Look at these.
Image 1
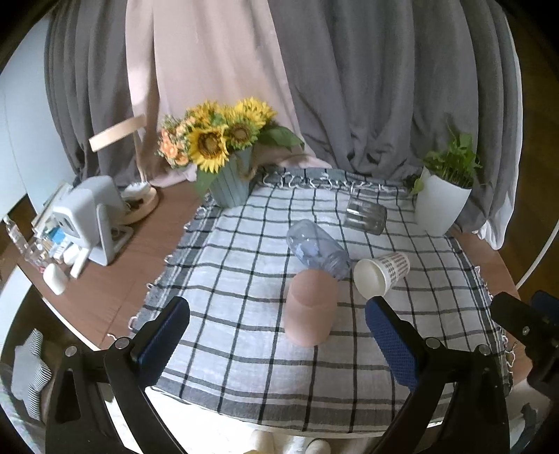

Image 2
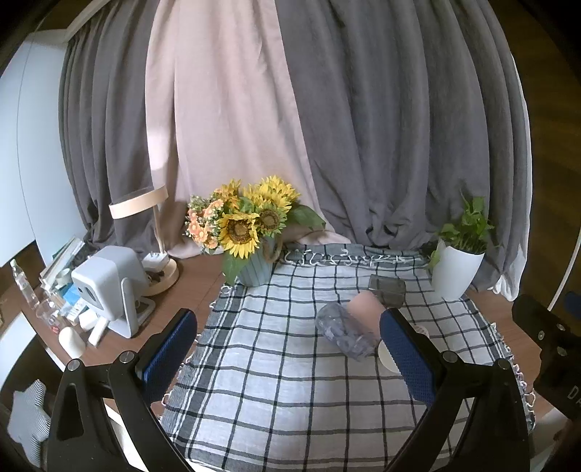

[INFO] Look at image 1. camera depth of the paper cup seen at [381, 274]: 30cm
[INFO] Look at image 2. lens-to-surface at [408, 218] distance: 54cm
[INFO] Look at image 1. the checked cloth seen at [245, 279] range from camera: 37cm
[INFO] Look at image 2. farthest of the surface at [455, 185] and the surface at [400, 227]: The surface at [400, 227]
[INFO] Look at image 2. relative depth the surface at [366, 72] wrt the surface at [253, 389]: 8cm
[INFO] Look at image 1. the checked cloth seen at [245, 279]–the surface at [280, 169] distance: 38cm
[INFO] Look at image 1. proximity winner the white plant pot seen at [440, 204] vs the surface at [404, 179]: The white plant pot seen at [440, 204]
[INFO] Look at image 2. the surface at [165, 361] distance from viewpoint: 7cm
